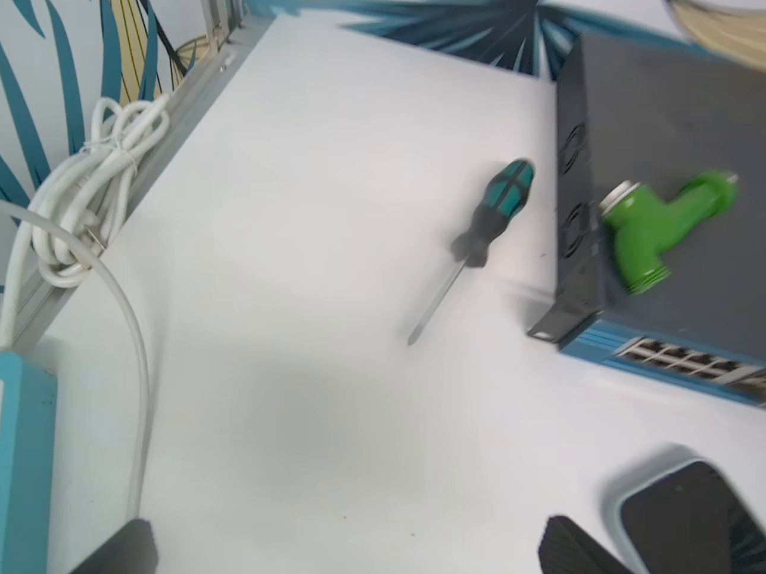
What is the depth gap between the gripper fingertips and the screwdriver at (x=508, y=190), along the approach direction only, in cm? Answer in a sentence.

Counting only the direction the gripper points, the screwdriver at (x=508, y=190) is ahead of the jaw tips by 22.1 centimetres.

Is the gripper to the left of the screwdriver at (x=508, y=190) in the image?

Yes.

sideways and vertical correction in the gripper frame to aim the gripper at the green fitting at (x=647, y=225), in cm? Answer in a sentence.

The alignment correction needed for the green fitting at (x=647, y=225) in the gripper frame is 16.9 centimetres right and 2.5 centimetres up.

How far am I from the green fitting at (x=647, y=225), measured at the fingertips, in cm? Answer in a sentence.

The straight-line distance between the gripper tips and the green fitting at (x=647, y=225) is 23.2 centimetres.

